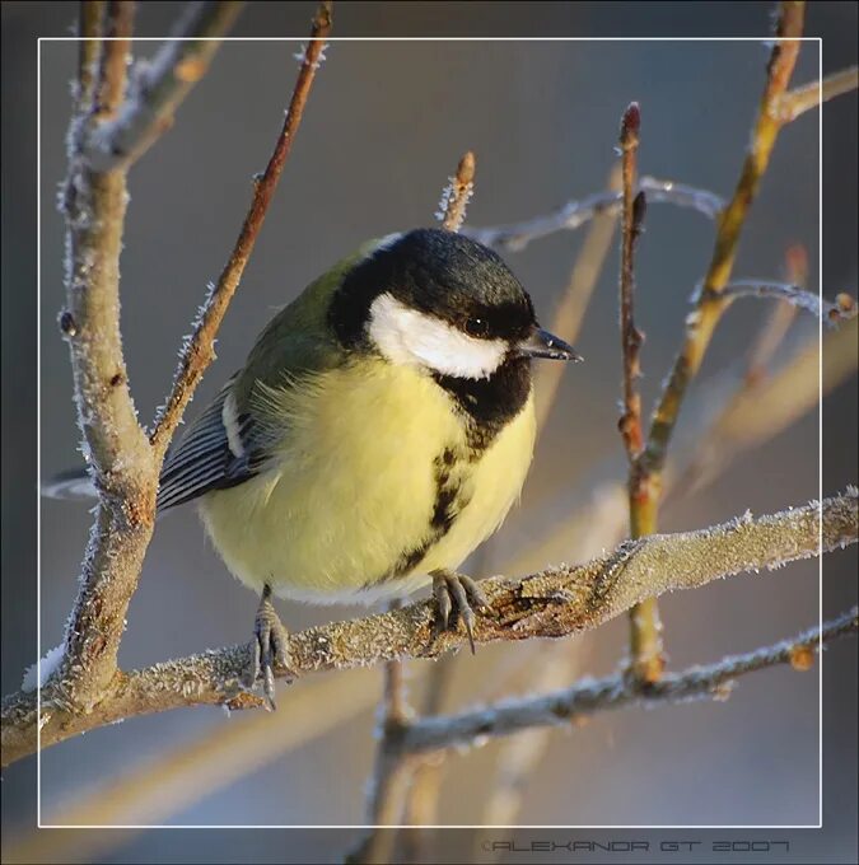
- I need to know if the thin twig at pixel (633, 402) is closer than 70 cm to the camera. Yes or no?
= yes
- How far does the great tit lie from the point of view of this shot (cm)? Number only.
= 28
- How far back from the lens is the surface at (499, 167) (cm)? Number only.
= 33
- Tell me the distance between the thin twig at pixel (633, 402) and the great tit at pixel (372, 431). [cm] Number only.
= 5
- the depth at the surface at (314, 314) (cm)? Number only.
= 30
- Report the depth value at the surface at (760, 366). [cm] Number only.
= 33
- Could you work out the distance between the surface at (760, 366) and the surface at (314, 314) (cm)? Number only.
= 10
